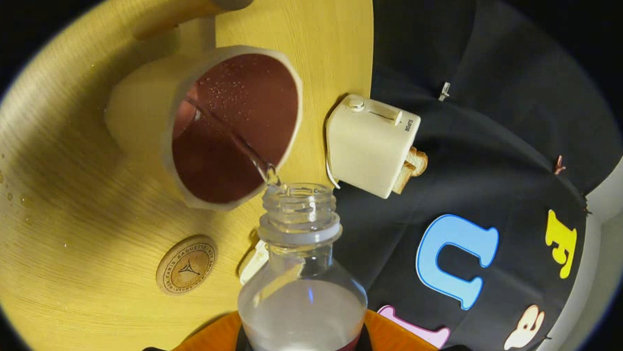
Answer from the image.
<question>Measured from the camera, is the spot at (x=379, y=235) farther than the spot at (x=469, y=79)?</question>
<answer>no</answer>
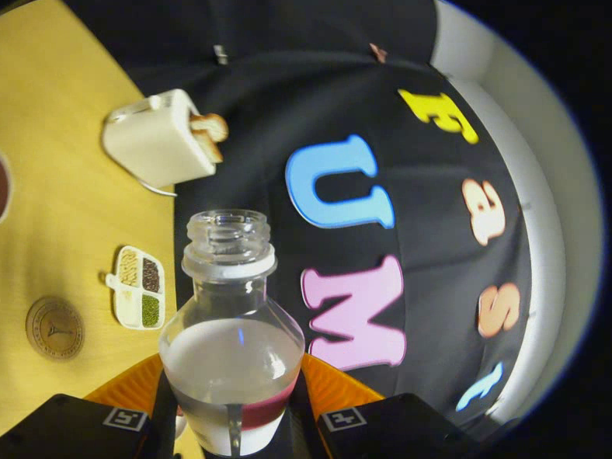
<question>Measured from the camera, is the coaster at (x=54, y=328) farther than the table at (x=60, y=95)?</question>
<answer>no</answer>
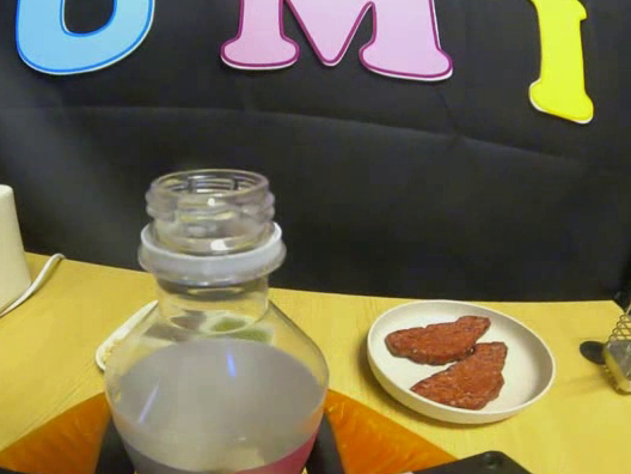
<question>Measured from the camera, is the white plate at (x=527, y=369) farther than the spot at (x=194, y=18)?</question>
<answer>no</answer>
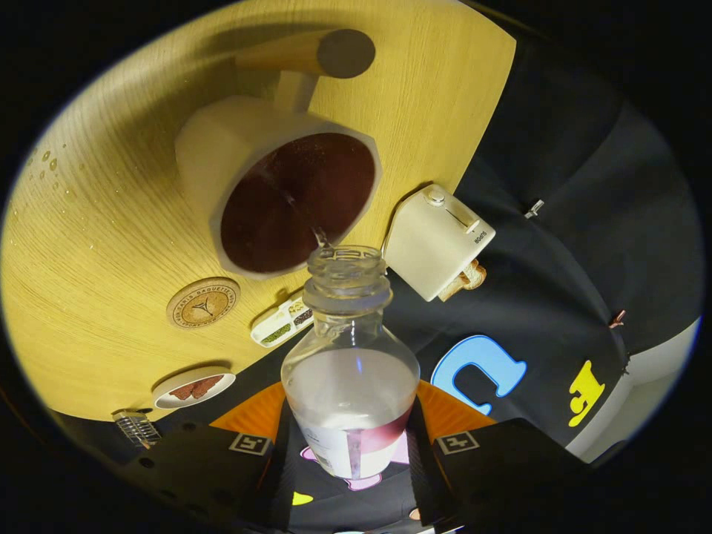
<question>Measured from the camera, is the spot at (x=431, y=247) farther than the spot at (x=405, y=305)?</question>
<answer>no</answer>
